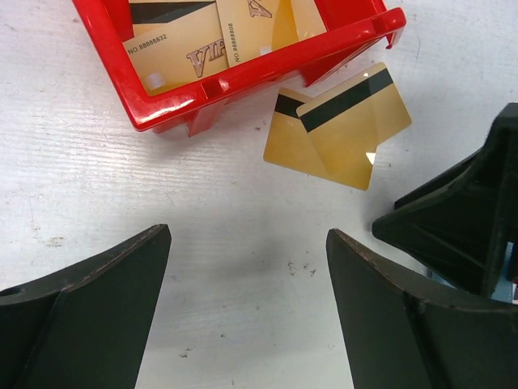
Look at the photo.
Prompt: To back off from the red plastic bin located at 357,23, should the gripper slide right or left?
Response: left

Prompt: The red plastic bin located at 357,23 stays put; if you carried the gold credit card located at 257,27 there, would you move it right or left across the image?
Response: right

